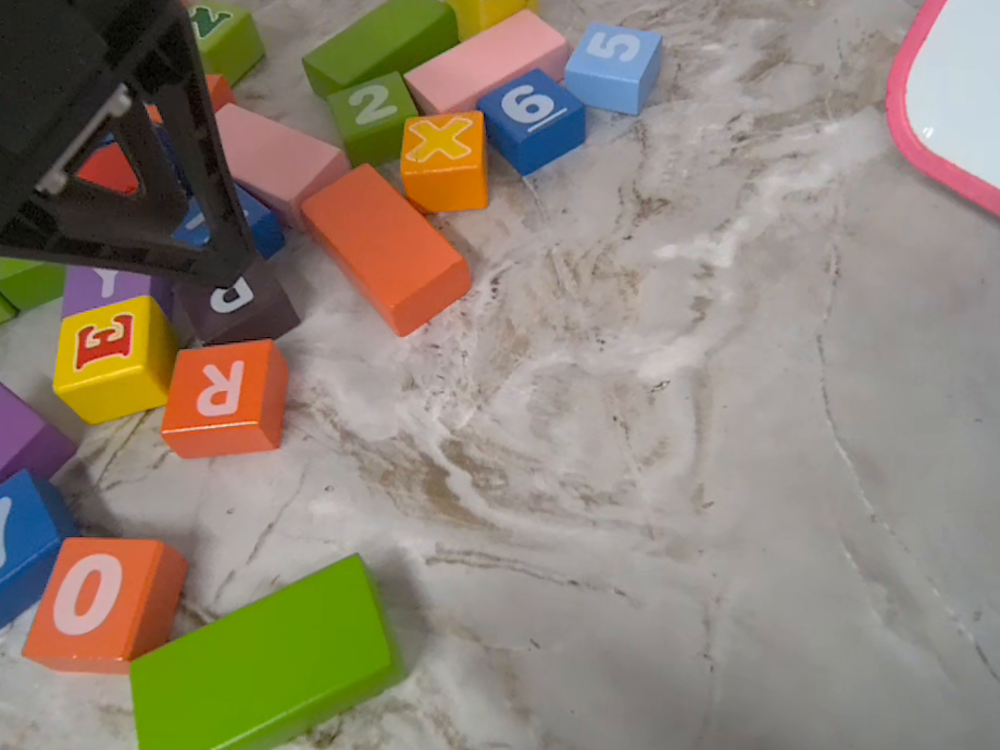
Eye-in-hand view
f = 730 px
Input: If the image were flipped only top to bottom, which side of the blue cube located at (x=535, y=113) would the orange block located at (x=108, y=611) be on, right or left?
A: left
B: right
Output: A
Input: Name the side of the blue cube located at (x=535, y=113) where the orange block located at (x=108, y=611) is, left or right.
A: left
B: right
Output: A
